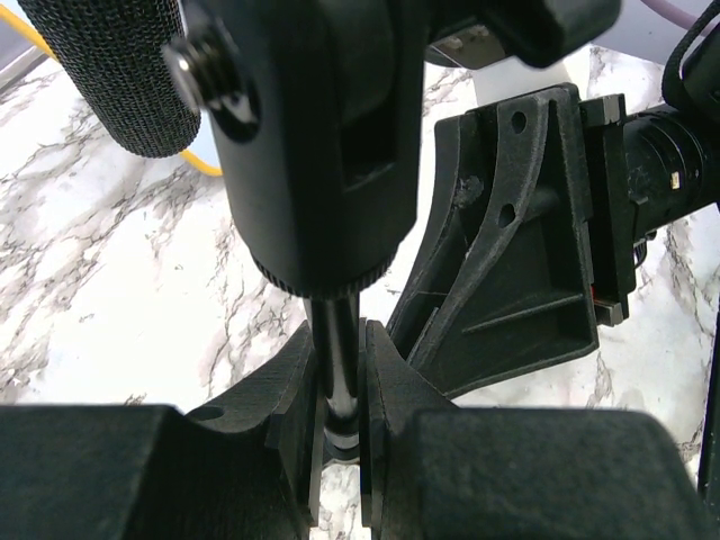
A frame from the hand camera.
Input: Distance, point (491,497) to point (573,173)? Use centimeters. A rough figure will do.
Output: 15
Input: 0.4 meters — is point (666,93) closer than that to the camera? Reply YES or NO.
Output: YES.
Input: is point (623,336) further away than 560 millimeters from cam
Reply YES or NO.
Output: NO.
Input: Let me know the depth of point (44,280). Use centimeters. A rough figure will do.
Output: 36
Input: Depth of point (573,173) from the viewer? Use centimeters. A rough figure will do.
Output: 15
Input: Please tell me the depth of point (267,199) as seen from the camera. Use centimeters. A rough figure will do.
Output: 7
